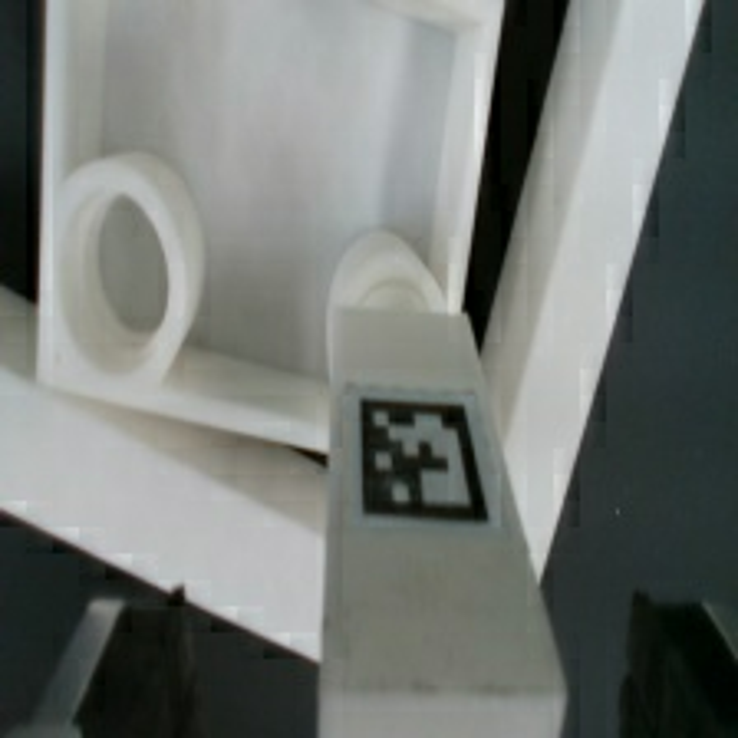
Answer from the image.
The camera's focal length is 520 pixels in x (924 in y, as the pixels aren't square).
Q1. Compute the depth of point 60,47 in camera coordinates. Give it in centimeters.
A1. 11.6 cm

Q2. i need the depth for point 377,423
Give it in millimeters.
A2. 94 mm

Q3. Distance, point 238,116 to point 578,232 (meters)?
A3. 0.093 m

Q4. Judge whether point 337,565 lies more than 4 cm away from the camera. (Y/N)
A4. Y

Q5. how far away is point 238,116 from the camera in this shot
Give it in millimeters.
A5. 146 mm

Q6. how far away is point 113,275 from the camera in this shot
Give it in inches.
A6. 5.7 in

